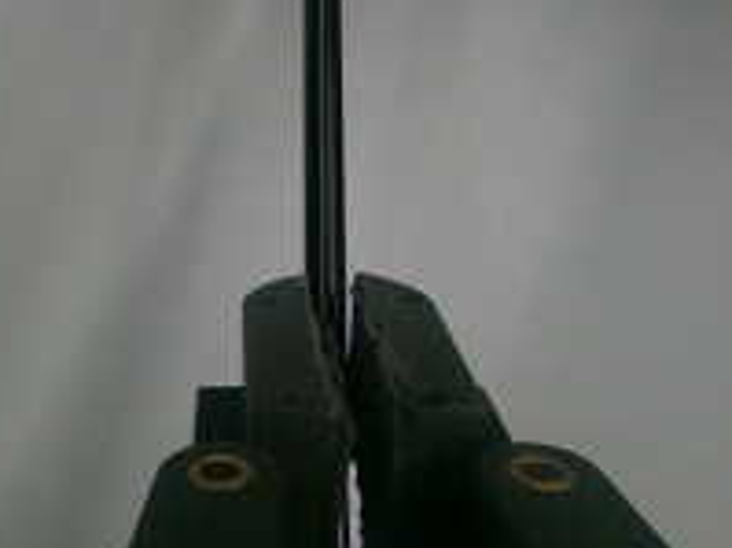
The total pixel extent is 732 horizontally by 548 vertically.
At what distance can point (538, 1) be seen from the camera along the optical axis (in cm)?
22.2

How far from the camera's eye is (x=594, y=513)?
0.222 ft

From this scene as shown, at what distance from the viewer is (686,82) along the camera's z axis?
222 millimetres

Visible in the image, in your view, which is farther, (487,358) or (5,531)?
(487,358)

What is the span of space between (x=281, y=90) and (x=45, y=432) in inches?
3.92

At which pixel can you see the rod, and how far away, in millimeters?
(325, 75), 101 millimeters

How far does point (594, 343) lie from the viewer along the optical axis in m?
0.194

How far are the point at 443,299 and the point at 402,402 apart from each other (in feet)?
0.373

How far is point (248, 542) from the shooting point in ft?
0.201

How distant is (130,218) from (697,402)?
0.138 meters

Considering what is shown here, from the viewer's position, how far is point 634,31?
0.224 m

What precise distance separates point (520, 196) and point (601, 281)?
0.028 metres

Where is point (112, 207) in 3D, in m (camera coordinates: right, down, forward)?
(-0.060, -0.016, 0.182)

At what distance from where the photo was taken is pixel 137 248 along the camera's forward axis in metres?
0.181

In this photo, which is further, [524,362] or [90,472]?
[524,362]

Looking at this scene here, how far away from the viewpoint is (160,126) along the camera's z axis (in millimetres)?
191

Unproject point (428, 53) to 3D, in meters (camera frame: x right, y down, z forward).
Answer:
(0.015, -0.057, 0.210)

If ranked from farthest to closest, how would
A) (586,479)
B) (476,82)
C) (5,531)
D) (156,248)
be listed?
(476,82) → (156,248) → (5,531) → (586,479)
